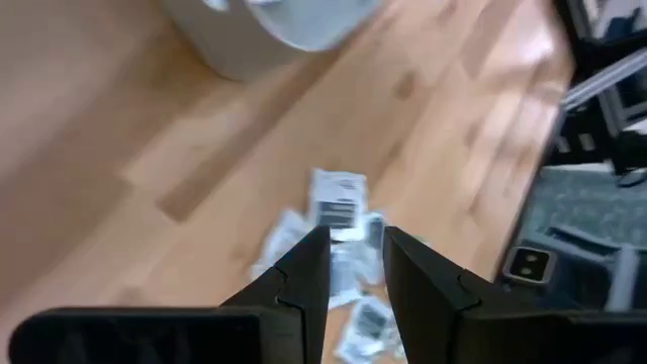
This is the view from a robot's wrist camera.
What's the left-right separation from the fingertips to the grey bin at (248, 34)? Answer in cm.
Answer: 4.6 centimetres left
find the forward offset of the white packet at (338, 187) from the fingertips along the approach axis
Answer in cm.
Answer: 14.2 centimetres
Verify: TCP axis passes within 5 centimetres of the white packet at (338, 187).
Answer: yep
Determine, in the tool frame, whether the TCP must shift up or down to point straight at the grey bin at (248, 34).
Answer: up
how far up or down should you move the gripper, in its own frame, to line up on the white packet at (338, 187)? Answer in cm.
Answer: 3.4 centimetres down
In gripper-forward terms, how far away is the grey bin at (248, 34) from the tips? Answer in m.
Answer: 0.066 metres
